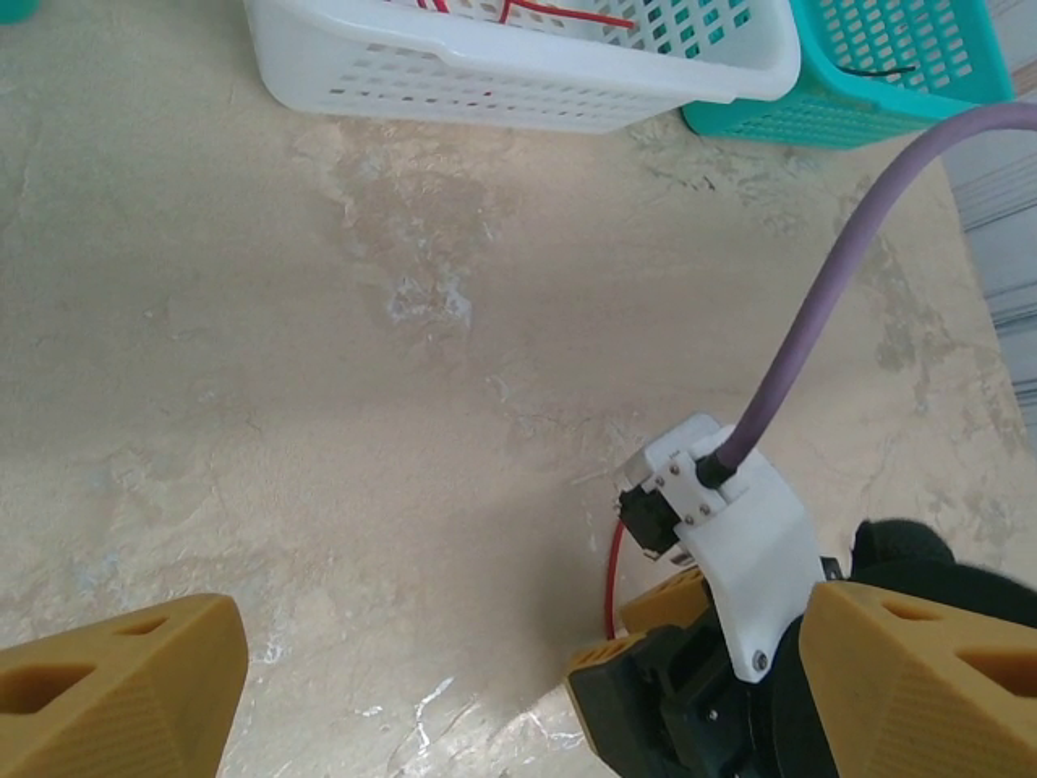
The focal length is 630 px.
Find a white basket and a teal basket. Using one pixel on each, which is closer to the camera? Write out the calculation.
White basket: pixel (358, 57), depth ≈ 21.7 cm
Teal basket: pixel (891, 65), depth ≈ 48.9 cm
Compare the depths: 21.7 < 48.9
Answer: white basket
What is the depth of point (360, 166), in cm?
28.6
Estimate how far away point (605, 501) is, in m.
0.317
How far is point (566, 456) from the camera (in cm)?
31.0
